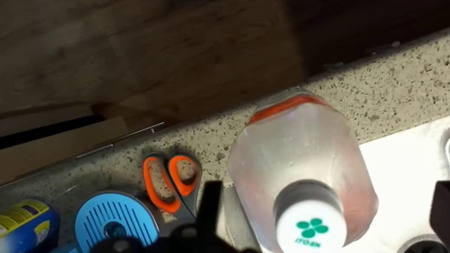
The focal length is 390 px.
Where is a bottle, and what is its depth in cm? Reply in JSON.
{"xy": [296, 166], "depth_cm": 18.8}
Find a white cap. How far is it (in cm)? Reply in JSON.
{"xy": [311, 227], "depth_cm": 15.5}
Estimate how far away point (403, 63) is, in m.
0.432
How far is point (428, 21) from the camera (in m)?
1.169
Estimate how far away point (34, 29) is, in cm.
124.5
